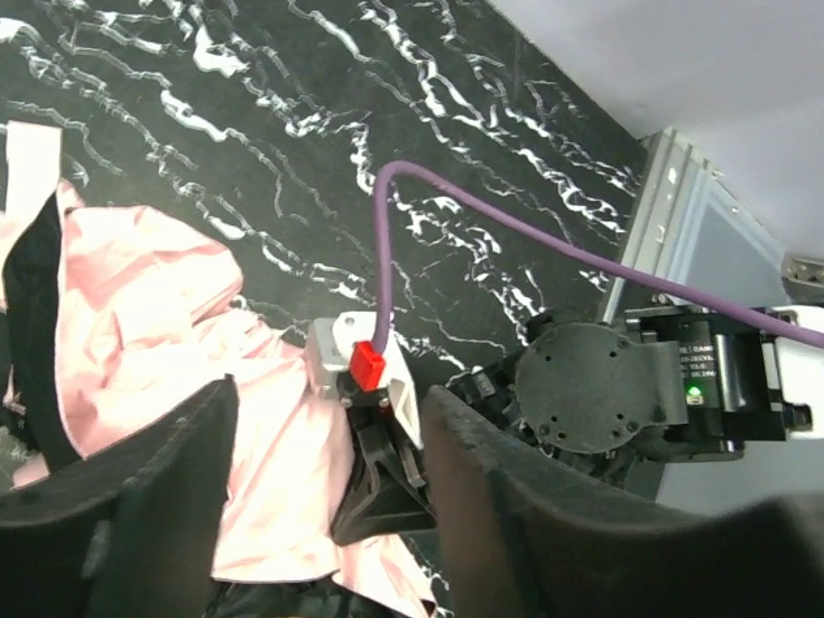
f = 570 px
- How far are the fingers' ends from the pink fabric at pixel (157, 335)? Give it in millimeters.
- The distance from the fingertips to the pink fabric is 167 mm.
